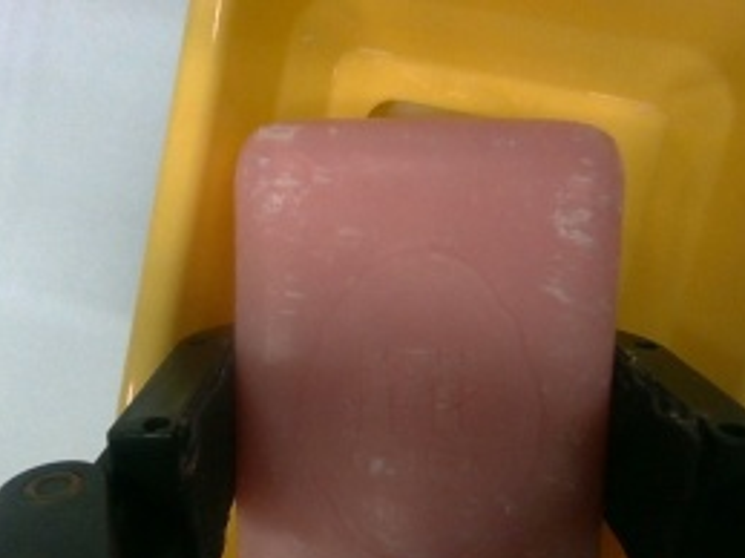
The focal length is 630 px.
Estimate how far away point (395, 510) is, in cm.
7.6
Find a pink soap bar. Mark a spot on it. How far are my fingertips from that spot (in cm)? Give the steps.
Where the fingertips would meet: at (399, 381), depth ~ 11.2 cm
Pink soap bar: at (430, 225), depth ~ 7.1 cm
Ahead = object depth - fingertip depth = 7.1 - 11.2 = -4.1 cm
Right of the fingertips ~ 0.0 cm
Down from the fingertips ~ -2.0 cm
Straight-line distance = sqrt(ahead**2 + right**2 + down**2) = sqrt((-4.1)**2 + 0.0**2 + (-2.0)**2) = 4.6 cm
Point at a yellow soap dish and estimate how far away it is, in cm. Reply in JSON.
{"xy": [729, 90], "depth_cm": 9.5}
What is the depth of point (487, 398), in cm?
7.3
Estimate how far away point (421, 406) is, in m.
0.073
